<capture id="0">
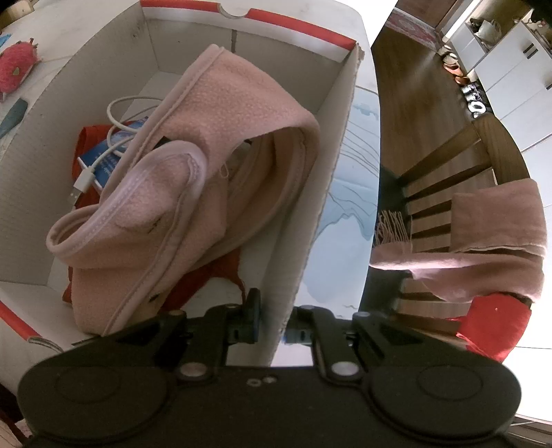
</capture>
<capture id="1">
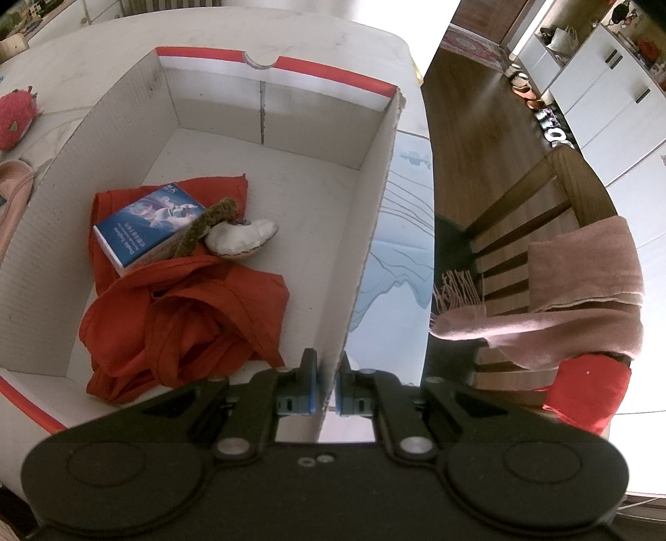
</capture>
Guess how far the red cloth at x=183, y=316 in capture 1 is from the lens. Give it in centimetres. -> 19.0 cm
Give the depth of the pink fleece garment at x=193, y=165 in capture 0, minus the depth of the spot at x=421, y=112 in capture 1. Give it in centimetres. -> -21.9 cm
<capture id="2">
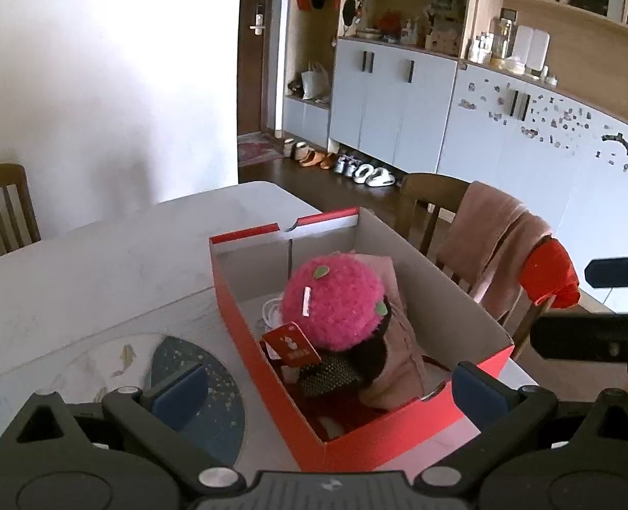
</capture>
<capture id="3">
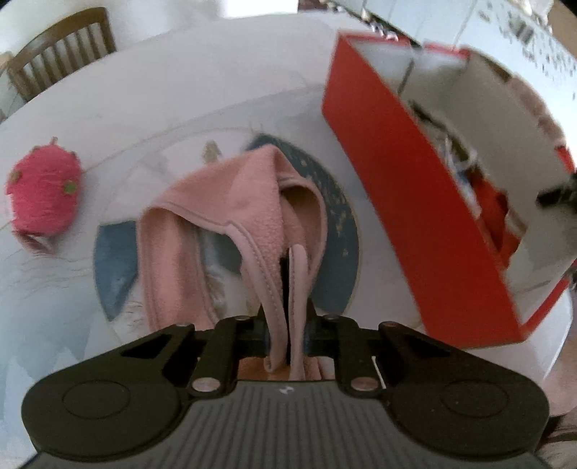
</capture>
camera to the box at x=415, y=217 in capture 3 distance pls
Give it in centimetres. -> 18.5 cm
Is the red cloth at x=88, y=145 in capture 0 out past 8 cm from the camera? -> yep
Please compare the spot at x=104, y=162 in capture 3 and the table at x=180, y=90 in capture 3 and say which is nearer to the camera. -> the spot at x=104, y=162 in capture 3
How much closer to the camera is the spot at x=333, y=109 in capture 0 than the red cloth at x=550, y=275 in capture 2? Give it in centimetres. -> 44.8 cm
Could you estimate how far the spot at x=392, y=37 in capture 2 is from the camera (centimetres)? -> 236.1 cm
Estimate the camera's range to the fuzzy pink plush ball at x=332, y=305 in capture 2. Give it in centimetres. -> 32.2 cm
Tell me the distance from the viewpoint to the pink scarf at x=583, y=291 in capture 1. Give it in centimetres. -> 34.1 cm
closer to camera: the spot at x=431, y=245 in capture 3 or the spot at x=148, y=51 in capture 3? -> the spot at x=431, y=245 in capture 3
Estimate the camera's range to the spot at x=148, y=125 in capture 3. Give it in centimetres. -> 27.2 cm
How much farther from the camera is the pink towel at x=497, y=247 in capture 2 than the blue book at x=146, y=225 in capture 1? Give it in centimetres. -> 55.9 cm
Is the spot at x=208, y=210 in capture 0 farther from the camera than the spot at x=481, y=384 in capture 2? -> yep
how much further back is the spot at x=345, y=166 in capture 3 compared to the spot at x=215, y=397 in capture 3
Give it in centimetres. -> 21.1 cm
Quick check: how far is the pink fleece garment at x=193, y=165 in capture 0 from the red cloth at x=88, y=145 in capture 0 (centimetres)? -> 13.8 cm
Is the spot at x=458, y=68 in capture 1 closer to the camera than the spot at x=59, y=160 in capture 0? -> nope
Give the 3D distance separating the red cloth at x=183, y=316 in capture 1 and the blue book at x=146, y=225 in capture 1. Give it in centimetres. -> 6.9 cm
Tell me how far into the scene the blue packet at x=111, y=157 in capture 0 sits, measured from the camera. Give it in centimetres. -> 15.7 cm
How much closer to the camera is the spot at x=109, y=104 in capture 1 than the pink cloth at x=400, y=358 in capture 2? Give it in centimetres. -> 19.2 cm
